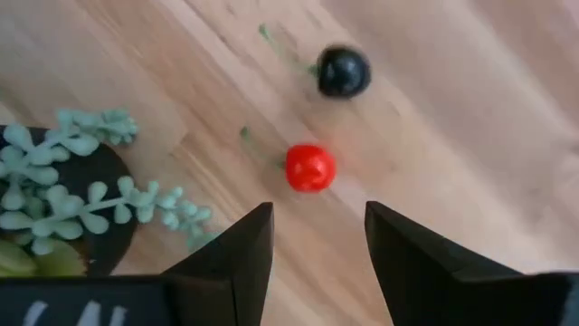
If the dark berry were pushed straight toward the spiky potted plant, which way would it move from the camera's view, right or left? Left.
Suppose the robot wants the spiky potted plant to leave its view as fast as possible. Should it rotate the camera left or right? Right.
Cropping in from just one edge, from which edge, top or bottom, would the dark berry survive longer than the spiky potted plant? Bottom.
